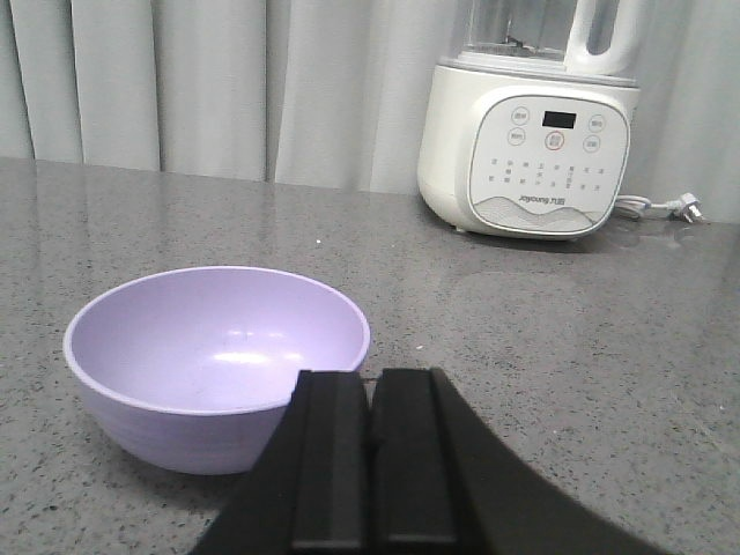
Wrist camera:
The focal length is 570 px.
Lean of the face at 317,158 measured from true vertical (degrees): 0
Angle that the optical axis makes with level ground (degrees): 23
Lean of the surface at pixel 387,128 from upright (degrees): 1
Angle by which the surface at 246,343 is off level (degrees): 43
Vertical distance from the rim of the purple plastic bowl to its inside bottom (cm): 5
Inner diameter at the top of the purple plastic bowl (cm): 13
